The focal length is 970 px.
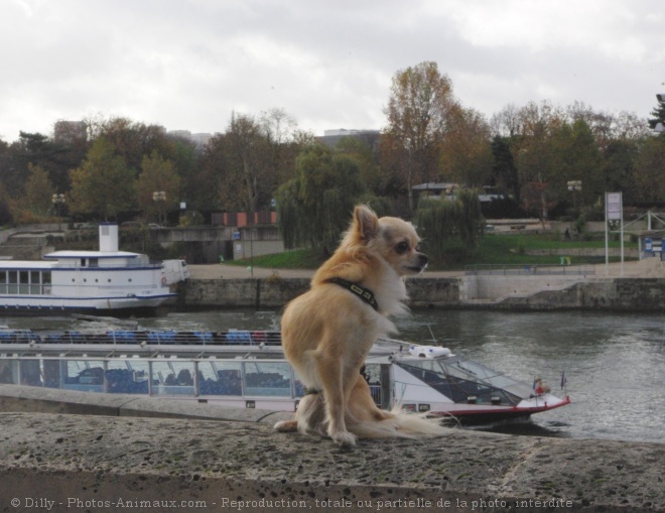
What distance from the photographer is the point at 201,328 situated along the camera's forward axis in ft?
135

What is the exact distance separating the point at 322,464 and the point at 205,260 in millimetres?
68556

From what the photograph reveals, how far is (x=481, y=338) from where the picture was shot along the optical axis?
1439 inches

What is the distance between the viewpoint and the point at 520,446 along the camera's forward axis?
340 cm

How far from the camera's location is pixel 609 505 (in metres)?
2.87

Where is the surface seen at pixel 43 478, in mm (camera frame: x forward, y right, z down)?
(3500, -1039, 798)

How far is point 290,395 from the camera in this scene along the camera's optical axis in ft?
65.0

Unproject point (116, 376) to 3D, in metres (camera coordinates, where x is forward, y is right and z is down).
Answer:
(20.42, -4.54, 2.52)

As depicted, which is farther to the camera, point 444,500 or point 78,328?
point 78,328

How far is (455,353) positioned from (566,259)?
2586cm

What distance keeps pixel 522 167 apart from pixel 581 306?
2848 centimetres

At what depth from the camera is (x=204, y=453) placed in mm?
3549

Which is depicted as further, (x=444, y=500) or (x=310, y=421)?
(x=310, y=421)

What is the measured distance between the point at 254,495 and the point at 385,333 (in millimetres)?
1517

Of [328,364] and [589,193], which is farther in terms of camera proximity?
[589,193]

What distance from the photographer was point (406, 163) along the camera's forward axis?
74.2 m

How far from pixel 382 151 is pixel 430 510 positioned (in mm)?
72749

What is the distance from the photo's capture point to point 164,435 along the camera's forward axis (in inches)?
149

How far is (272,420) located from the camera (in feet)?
17.4

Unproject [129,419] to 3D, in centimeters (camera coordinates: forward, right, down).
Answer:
(414, -87, 70)

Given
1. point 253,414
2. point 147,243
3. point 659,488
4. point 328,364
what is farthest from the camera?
point 147,243

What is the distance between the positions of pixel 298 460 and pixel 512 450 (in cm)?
76

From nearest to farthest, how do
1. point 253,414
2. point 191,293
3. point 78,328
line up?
point 253,414 → point 78,328 → point 191,293
